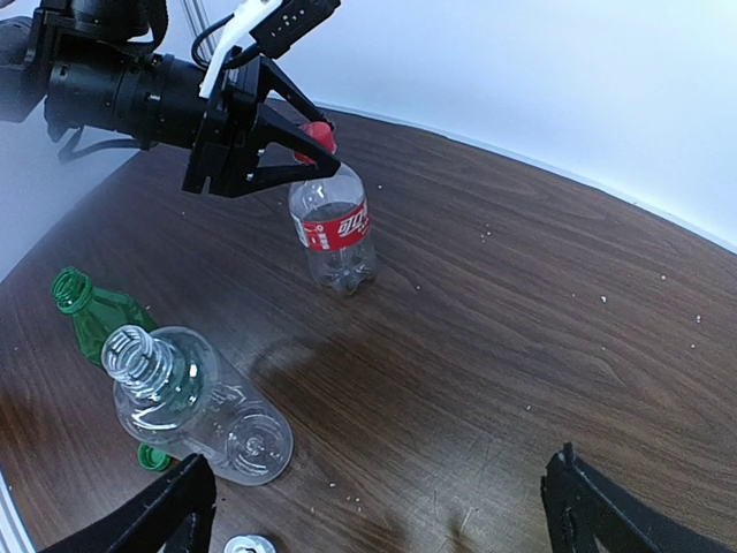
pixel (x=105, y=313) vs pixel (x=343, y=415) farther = pixel (x=343, y=415)
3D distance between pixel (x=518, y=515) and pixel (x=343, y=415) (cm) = 15.6
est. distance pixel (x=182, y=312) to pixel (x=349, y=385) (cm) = 20.0
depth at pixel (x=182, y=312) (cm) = 37.7
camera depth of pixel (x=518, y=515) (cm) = 23.0
